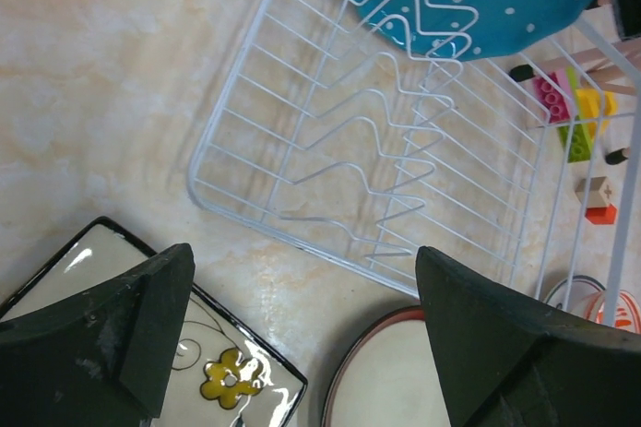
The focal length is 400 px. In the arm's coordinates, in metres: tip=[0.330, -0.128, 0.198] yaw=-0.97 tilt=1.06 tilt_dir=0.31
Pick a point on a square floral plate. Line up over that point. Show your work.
Square floral plate: at (236, 387)
Where the gripper would land: (195, 254)
Gap right in the picture ~ 0.032 m
Gap up in the picture ~ -0.102 m
Picture right, in the arm's axes = (cos(yaw), sin(yaw)) = (cos(-0.97), sin(-0.97)) = (0.565, -0.825)
Picture up, in the arm's axes = (-sin(yaw), cos(yaw)) = (0.825, 0.565)
Move = gap right * picture right + gap up * picture up = 0.032 * (0.565, -0.825) + (-0.102) * (0.825, 0.565) = (-0.066, -0.084) m
Goal = tip + move = (0.330, -0.128) + (-0.066, -0.084) = (0.264, -0.212) m
Distance to move = sqrt((-0.066)**2 + (-0.084)**2) = 0.107 m
Lined up already (within 0.02 m)? 0.107 >= 0.02, so no
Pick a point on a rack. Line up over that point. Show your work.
Rack: at (377, 152)
Where the gripper would land: (195, 254)
Gap right in the picture ~ 0.174 m
Gap up in the picture ~ 0.100 m
Picture right, in the arm's axes = (cos(yaw), sin(yaw)) = (cos(-0.97), sin(-0.97)) = (0.565, -0.825)
Picture up, in the arm's axes = (-sin(yaw), cos(yaw)) = (0.825, 0.565)
Move = gap right * picture right + gap up * picture up = 0.174 * (0.565, -0.825) + 0.100 * (0.825, 0.565) = (0.181, -0.087) m
Goal = tip + move = (0.330, -0.128) + (0.181, -0.087) = (0.511, -0.215) m
Distance to move = sqrt(0.181**2 + (-0.087)**2) = 0.201 m
Lined up already (within 0.02 m)? 0.201 >= 0.02, so no
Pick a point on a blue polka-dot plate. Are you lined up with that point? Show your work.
Blue polka-dot plate: at (462, 21)
Where the gripper would land: (195, 254)
Gap right in the picture ~ 0.204 m
Gap up in the picture ~ 0.202 m
Picture right, in the arm's axes = (cos(yaw), sin(yaw)) = (cos(-0.97), sin(-0.97)) = (0.565, -0.825)
Picture up, in the arm's axes = (-sin(yaw), cos(yaw)) = (0.825, 0.565)
Move = gap right * picture right + gap up * picture up = 0.204 * (0.565, -0.825) + 0.202 * (0.825, 0.565) = (0.282, -0.054) m
Goal = tip + move = (0.330, -0.128) + (0.282, -0.054) = (0.612, -0.182) m
Distance to move = sqrt(0.282**2 + (-0.054)**2) = 0.287 m
Lined up (within 0.02 m)? 0.287 >= 0.02, so no
